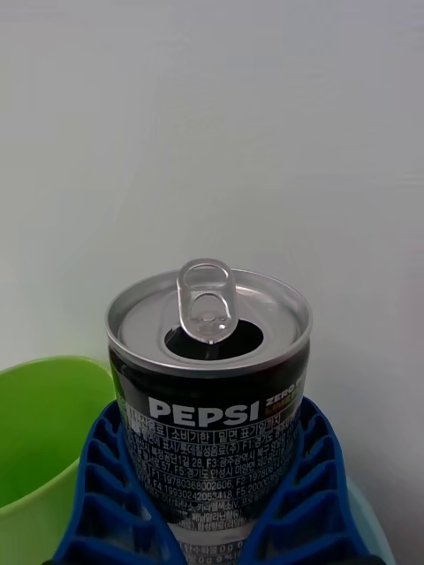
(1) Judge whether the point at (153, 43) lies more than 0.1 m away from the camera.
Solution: Yes.
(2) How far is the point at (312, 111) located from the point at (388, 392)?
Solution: I'd say 0.162 m.
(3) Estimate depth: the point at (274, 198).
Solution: Somewhere near 0.192 m.
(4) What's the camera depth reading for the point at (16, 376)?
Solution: Around 0.338 m.
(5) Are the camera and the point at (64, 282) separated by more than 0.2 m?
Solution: Yes.
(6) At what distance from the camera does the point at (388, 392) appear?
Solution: The camera is 0.204 m from the point at (388, 392).
